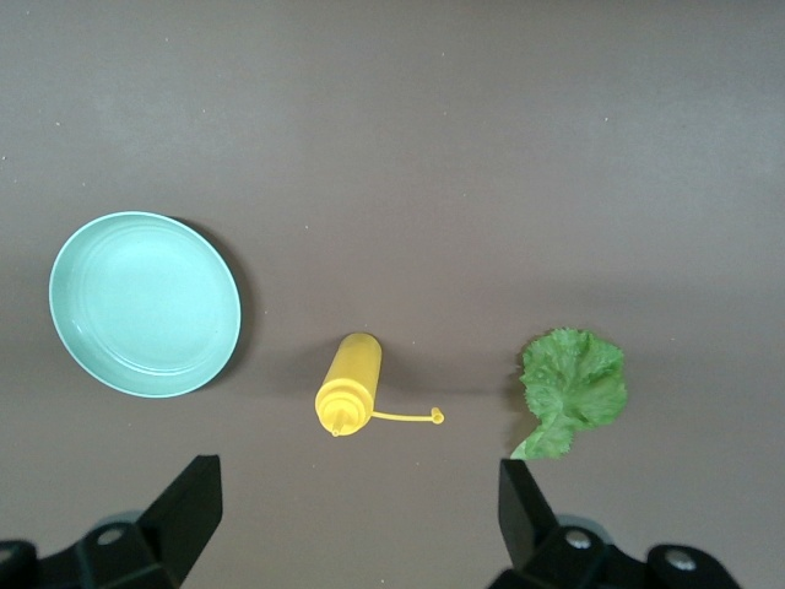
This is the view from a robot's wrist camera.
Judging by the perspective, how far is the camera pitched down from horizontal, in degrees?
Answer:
77
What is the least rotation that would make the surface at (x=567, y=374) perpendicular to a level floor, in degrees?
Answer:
83
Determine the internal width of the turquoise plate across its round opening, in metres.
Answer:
0.184
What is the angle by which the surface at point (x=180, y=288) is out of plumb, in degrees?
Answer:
89
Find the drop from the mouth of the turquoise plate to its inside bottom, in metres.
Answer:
0.018
